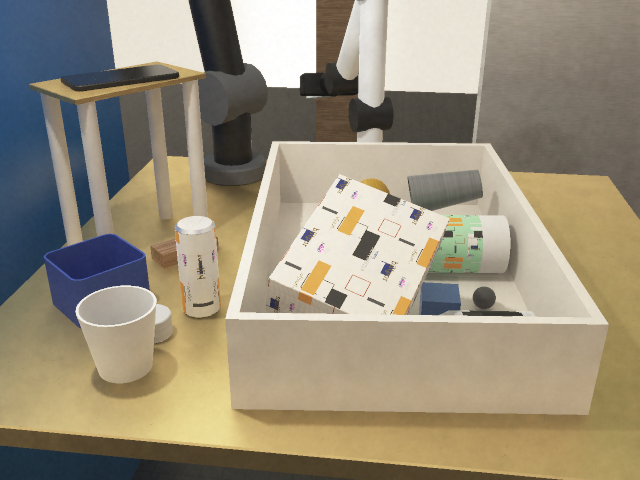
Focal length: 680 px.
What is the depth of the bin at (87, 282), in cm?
95.9
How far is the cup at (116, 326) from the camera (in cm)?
82.2
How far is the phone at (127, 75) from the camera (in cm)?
98.9
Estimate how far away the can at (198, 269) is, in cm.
94.3
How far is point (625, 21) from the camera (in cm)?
185.7
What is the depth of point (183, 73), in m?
1.054
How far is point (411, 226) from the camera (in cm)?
85.6
